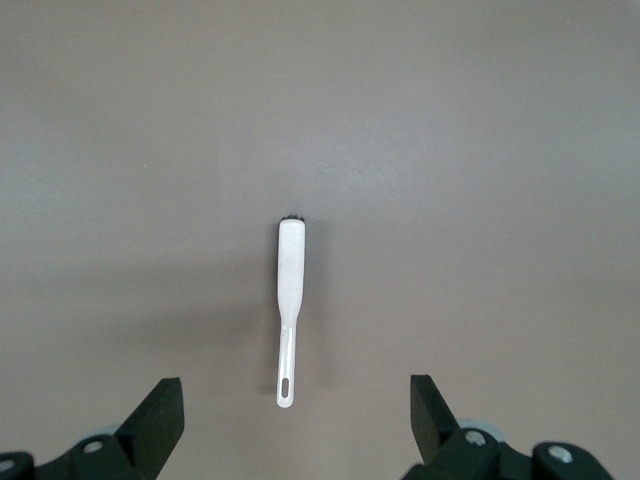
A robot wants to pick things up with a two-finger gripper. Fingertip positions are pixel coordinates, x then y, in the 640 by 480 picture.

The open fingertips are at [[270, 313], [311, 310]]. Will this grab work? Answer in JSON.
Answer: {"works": true}

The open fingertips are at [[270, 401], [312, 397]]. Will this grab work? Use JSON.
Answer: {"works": false, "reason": "off_balance"}

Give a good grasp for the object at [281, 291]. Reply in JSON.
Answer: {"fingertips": [[273, 305], [306, 305]]}

